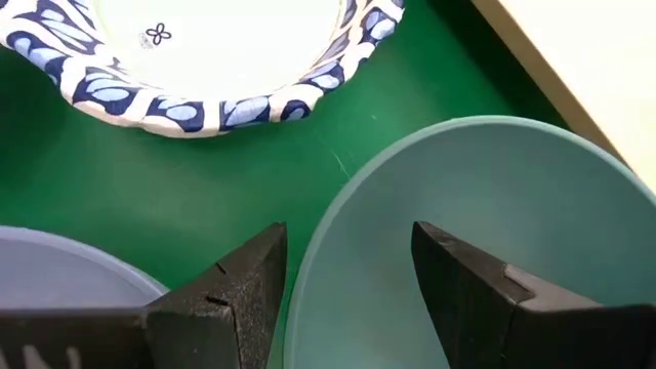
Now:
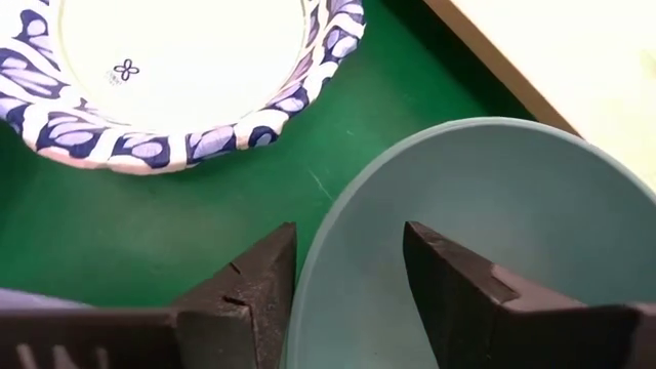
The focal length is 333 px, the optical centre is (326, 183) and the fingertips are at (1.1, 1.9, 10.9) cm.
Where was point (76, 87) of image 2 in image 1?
[109, 46]
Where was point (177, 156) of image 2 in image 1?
[211, 122]
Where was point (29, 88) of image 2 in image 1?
[66, 41]
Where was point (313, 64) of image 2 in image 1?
[349, 43]
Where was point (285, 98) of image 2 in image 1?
[321, 75]
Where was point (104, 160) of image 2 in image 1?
[138, 119]
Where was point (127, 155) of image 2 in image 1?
[161, 116]
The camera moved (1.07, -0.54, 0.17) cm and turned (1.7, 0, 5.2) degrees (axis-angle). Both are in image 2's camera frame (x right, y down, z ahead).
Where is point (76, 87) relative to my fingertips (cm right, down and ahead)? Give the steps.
Same point in image 1: (109, 46)
Lens distortion: small
With the camera's turn undone = (109, 46) rotated by (-1.7, 0, -5.2) degrees = (100, 77)
Shift in x = 100 - 76 = 24 px
Pixels from centre = 100 - 326 = -226 px
Depth = (focal length * move right - pixels from centre * move ahead) / shift = (333 * 1.07 - (-226) * 0.17) / 24 = (356.31 - (-38.42)) / 24 = 394.73 / 24 = 16.4 cm
Right of the camera: about -12.5 cm
Down from the camera: about -4.8 cm
From the fingertips = (right, down, depth) - fingertips = (-12.5, -4.8, 16.4) - (1.1, 1.9, 10.9) = (-13.6, -6.7, 5.5) cm
Would closing now pinch that exact spot? no
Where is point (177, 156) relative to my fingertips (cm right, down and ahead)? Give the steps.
Same point in image 1: (211, 122)
Lens distortion: small
With the camera's turn undone = (211, 122) rotated by (-1.7, 0, -5.2) degrees = (207, 143)
Shift in x = 207 - 177 = 30 px
Pixels from centre = 207 - 326 = -119 px
Depth = (focal length * move right - pixels from centre * move ahead) / shift = (333 * 1.07 - (-119) * 0.17) / 30 = (356.31 - (-20.23)) / 30 = 376.54 / 30 = 12.6 cm
Right of the camera = (x - centre x) * depth / focal length = (177 - 326) * 12.6 / 333 = -5.6 cm
Down from the camera = (y - centre y) * depth / focal length = (156 - 183) * 12.6 / 333 = -1.0 cm
From the fingertips = (right, down, depth) - fingertips = (-5.6, -1.0, 12.6) - (1.1, 1.9, 10.9) = (-6.7, -2.9, 1.7) cm
Would closing now pinch that exact spot? no
